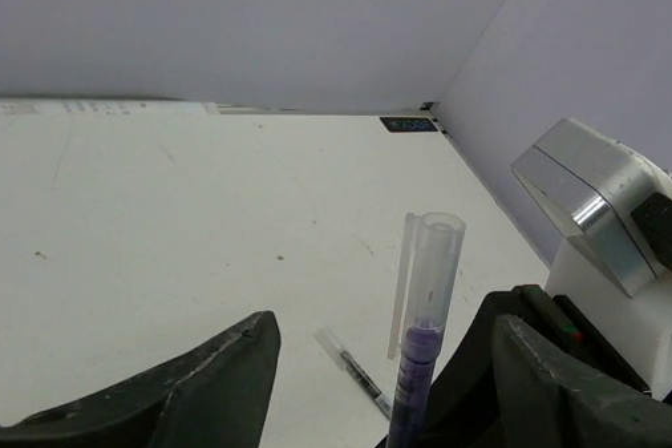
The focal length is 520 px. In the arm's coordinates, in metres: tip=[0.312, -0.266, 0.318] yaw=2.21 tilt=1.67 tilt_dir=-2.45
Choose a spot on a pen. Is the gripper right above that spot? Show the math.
Pen: pixel (433, 235)
Going straight down, the gripper lands at: (382, 325)
Gap right in the image ≈ -0.005 m (measured in the arm's xy plane; from this camera angle, the point appears right of the landing spot)
Gap up in the image ≈ -0.004 m
Image right, in the arm's axes = (cos(yaw), sin(yaw)) = (cos(2.21), sin(2.21)) = (-0.597, 0.803)
Image up, in the arm's axes = (-sin(yaw), cos(yaw)) = (-0.803, -0.597)
Move = gap right × image right + gap up × image up = -0.005 × (-0.597, 0.803) + (-0.004) × (-0.803, -0.597) = (0.006, -0.002) m
New position = tip + move = (0.312, -0.266) + (0.006, -0.002) = (0.318, -0.268) m
Distance to move = √(0.006² + (-0.002)²) = 0.006 m
Lined up (within 0.02 m)? 0.006 < 0.02, so yes
